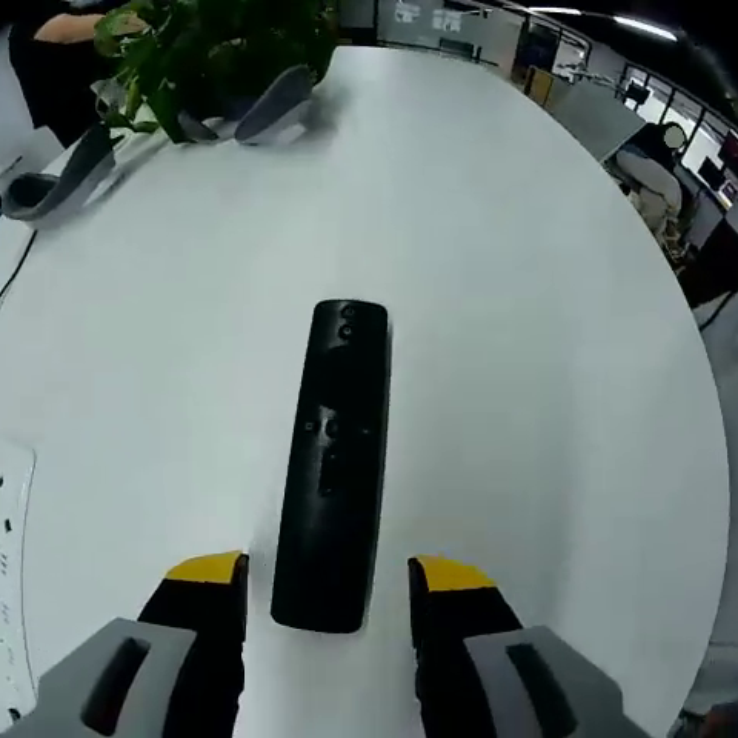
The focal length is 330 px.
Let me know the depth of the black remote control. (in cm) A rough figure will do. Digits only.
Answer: 12
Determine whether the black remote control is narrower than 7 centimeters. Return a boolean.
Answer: True
